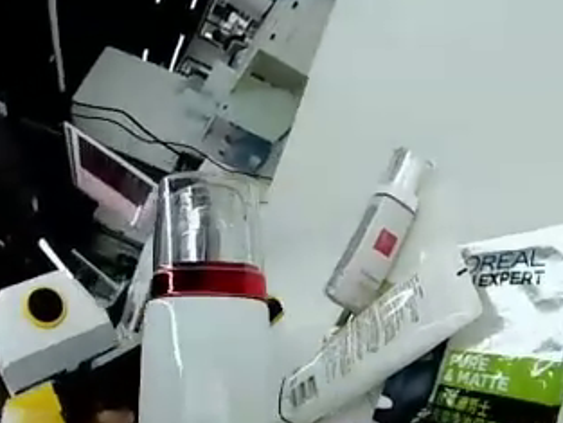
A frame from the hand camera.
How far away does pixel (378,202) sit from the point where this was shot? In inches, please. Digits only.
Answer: 10.3
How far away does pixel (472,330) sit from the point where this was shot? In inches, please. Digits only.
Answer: 6.6
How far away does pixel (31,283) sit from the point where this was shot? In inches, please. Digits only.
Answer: 7.5
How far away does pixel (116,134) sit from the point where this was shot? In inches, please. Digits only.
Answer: 161.1
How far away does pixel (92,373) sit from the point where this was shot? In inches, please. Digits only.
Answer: 7.1
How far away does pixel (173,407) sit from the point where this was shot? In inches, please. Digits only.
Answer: 3.2
